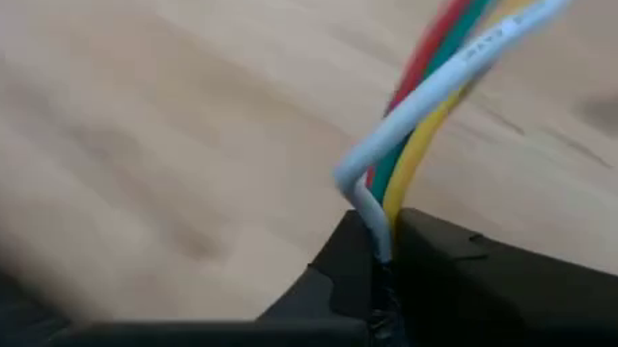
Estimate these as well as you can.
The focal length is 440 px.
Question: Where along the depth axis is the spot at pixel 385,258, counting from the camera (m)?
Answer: 0.088 metres.

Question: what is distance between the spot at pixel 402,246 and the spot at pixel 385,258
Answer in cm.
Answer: 0.5 centimetres.

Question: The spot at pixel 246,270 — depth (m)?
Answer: 0.201 metres.

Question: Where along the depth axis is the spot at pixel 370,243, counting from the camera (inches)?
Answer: 3.4 inches.

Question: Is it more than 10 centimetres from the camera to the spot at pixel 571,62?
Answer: Yep.

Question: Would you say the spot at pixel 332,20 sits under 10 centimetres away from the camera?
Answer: Nope.

